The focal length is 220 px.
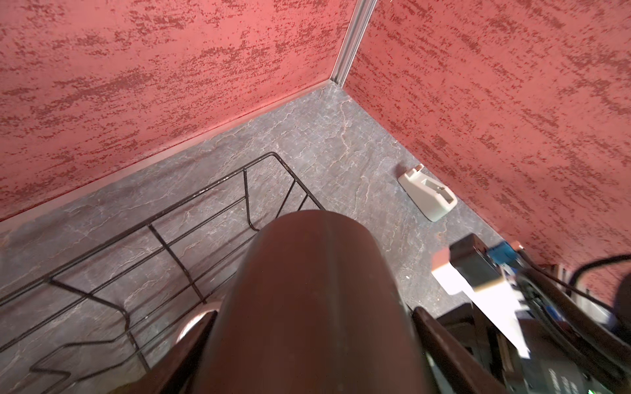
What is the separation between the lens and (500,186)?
539 millimetres

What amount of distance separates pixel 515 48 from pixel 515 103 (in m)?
0.095

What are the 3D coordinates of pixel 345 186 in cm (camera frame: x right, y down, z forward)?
(6.9, -1.8, 46.8)

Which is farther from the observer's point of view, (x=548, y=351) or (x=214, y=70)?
(x=214, y=70)

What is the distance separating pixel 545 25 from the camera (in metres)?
0.373

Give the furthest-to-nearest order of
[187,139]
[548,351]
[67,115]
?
[187,139] → [67,115] → [548,351]

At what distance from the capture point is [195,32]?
1.006 ft

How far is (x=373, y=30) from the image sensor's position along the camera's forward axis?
1.833ft

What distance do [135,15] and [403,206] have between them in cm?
51.1

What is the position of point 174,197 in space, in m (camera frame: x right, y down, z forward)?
(-0.225, 0.003, 0.358)

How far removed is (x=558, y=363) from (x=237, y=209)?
39.7cm

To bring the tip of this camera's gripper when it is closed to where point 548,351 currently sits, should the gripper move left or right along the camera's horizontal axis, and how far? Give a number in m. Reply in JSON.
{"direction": "right", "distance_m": 0.196}

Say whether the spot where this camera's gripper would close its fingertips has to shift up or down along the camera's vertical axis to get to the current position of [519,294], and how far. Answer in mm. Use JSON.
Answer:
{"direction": "down", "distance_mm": 27}

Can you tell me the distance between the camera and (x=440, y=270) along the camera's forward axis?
0.203 m

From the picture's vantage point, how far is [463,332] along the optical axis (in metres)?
0.222

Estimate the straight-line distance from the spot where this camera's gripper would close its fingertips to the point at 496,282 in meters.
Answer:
0.173

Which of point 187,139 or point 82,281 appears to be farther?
point 187,139

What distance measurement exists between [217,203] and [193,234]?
0.061 m

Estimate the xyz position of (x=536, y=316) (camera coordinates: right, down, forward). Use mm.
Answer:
(192, 98, 190)

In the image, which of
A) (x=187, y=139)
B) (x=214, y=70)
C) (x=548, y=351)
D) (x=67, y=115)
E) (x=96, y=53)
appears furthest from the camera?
(x=187, y=139)

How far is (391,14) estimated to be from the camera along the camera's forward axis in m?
0.516

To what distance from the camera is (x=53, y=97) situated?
24.7cm

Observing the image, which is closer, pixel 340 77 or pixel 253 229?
pixel 253 229

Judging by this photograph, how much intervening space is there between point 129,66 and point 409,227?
518mm

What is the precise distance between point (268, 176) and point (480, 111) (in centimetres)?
48.5

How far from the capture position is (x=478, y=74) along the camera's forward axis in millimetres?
464

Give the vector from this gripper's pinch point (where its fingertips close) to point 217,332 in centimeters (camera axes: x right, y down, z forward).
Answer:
(-2.9, -1.1, -2.8)
